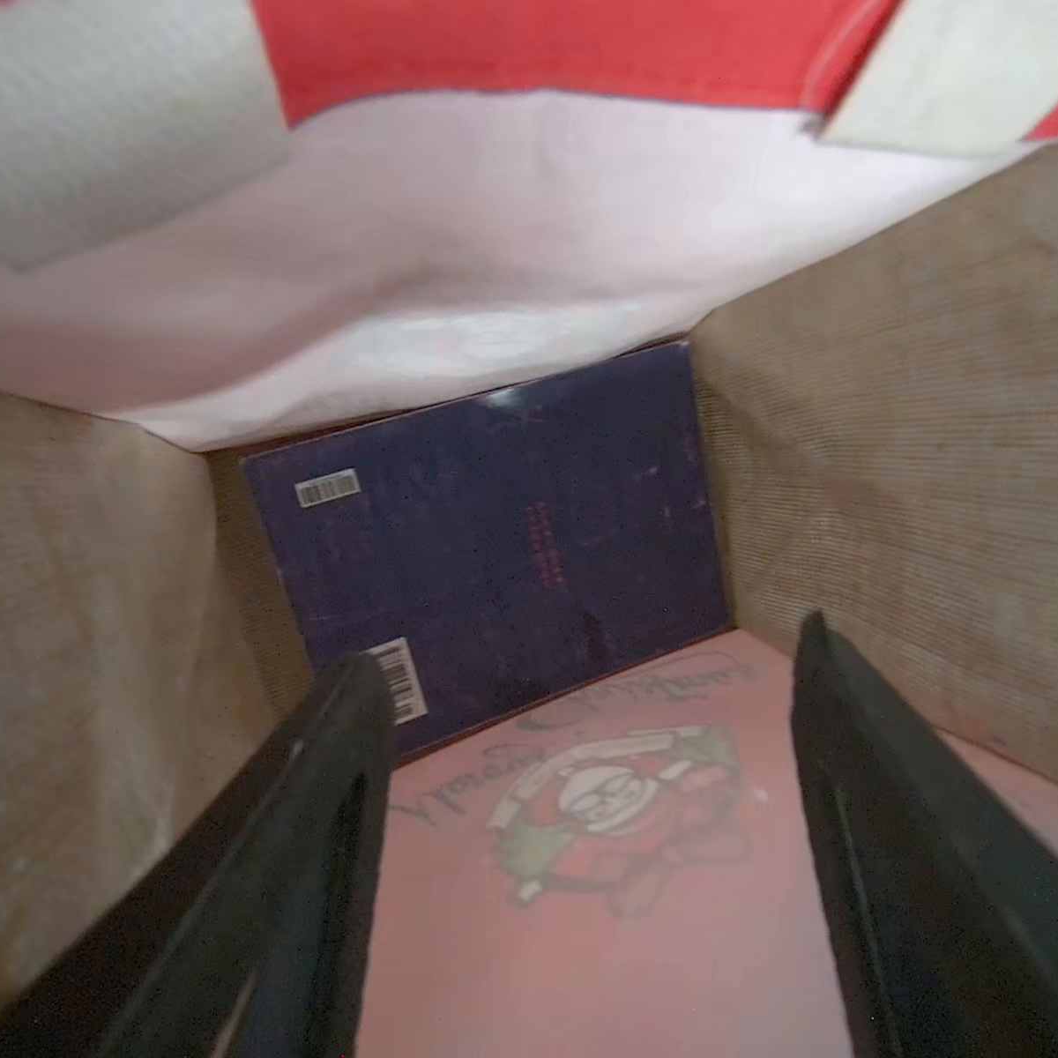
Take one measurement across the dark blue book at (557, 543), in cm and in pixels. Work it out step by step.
True span ~ 18.6 cm
Edges: (295, 614), (709, 503)
Span in the image = sqrt((709 - 295)**2 + (614 - 503)**2) = 429 px
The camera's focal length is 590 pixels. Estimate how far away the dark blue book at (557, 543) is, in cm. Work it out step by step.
Depth = focal length * true span / span in the image = 590 * 18.6 / 429 = 25.6 cm
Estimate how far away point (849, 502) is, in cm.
20.8
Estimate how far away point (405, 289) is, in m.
0.114
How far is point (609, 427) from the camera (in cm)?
25.9
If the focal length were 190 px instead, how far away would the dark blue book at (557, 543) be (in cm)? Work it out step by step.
Depth = focal length * true span / span in the image = 190 * 18.6 / 429 = 8.2 cm
